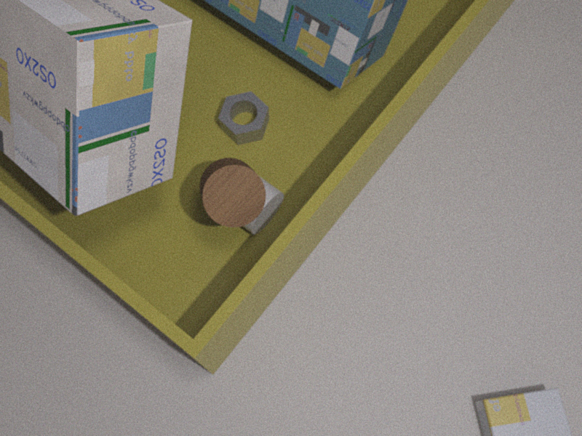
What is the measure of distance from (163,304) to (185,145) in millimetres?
119

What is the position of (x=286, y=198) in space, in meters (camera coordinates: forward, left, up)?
(0.446, 0.003, 0.014)

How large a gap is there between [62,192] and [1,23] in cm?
8.6

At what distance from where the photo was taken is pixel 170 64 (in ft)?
1.030

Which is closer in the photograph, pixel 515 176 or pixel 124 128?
pixel 124 128

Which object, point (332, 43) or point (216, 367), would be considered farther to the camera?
point (332, 43)

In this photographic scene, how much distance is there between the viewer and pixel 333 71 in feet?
1.447

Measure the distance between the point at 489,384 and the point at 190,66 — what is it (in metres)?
0.317

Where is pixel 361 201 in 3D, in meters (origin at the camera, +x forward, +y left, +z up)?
(0.447, -0.050, 0.012)

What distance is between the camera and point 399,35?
0.493m

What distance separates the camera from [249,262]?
43.0cm

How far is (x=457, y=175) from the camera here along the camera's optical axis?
17.85 inches

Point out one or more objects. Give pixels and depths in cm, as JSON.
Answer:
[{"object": "nut", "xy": [240, 107], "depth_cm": 46.3}]

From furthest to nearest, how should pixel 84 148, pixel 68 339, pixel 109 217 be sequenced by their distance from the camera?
pixel 109 217, pixel 68 339, pixel 84 148

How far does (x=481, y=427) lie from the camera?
39.2 cm

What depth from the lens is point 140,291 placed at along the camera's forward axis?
42.4 centimetres

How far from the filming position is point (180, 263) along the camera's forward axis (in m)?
0.430

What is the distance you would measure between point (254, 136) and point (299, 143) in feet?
0.109
